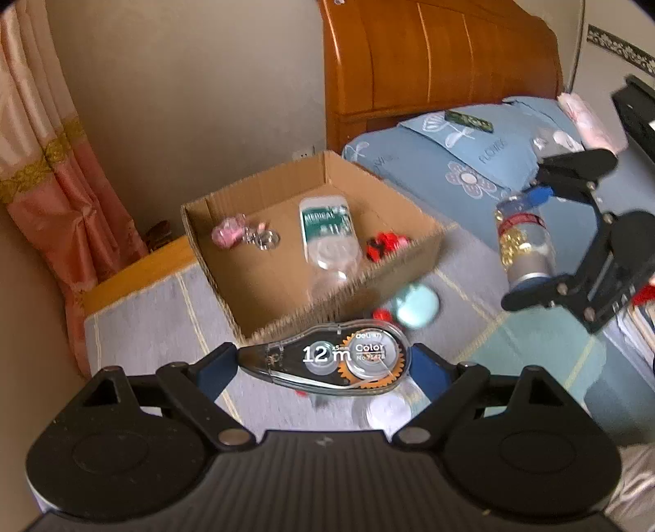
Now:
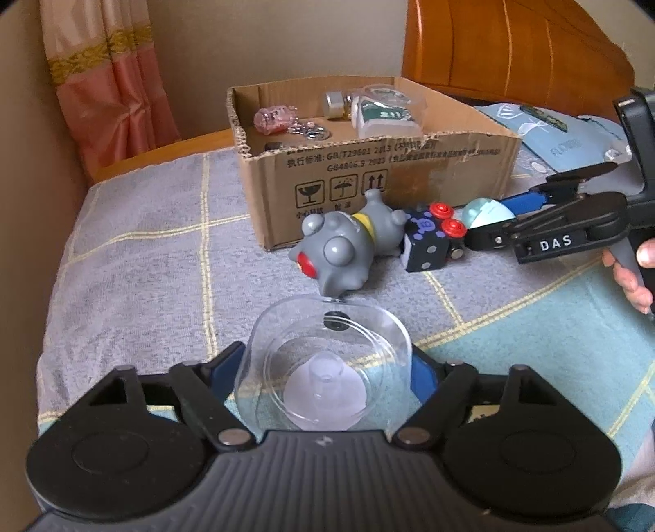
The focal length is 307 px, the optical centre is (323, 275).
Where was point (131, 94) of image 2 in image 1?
[81, 199]
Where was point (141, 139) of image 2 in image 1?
[100, 238]
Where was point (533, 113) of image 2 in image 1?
[457, 120]
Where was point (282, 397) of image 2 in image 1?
hidden
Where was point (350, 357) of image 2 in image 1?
hidden
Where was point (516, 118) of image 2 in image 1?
[442, 130]
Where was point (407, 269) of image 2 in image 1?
hidden
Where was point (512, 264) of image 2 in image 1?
[442, 336]
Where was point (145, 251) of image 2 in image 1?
hidden
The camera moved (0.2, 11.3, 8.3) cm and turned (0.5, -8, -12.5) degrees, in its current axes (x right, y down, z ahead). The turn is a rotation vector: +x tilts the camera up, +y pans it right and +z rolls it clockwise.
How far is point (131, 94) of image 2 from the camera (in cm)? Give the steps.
In image 1: (81, 199)
Lens distortion: too large to triangulate
Estimated depth ≈ 43.9 cm
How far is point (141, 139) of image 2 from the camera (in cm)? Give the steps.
In image 1: (100, 238)
Lens distortion: too large to triangulate
Estimated depth ≈ 51.1 cm
